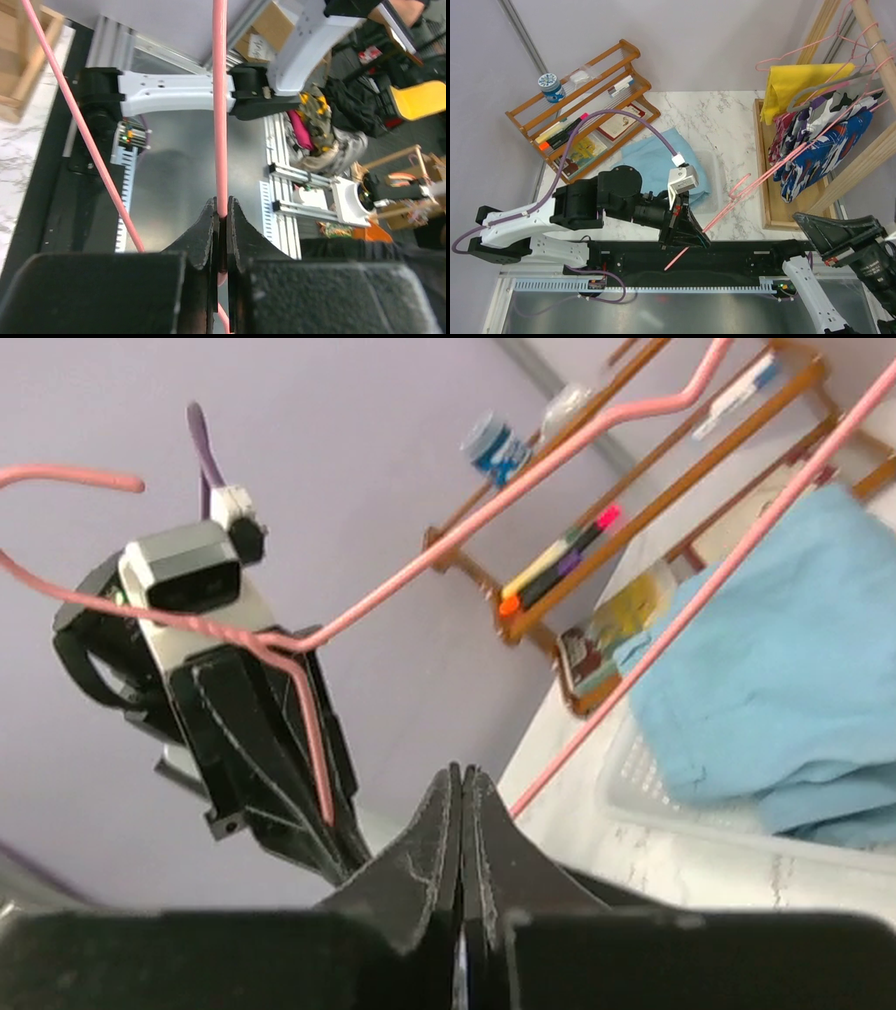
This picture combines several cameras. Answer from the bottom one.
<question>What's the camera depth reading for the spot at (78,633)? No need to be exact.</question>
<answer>14 in</answer>
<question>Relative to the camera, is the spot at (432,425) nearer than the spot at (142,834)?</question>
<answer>no</answer>
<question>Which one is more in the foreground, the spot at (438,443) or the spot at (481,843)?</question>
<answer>the spot at (481,843)</answer>
